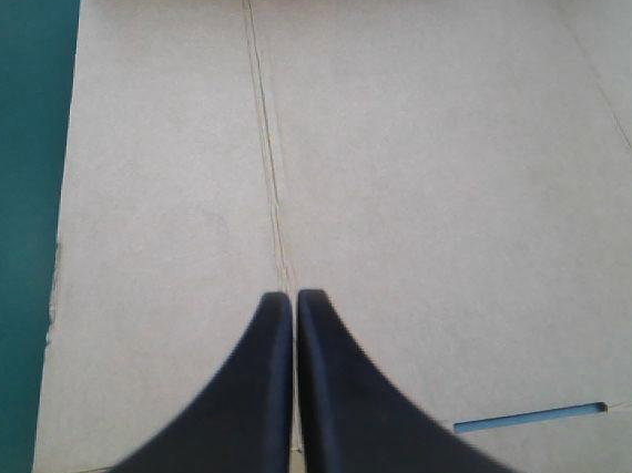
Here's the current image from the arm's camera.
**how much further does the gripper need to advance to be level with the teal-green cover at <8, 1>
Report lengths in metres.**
0.267 metres in the pointing direction.

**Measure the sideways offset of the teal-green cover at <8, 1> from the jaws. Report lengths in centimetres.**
That's 17.5 centimetres left.

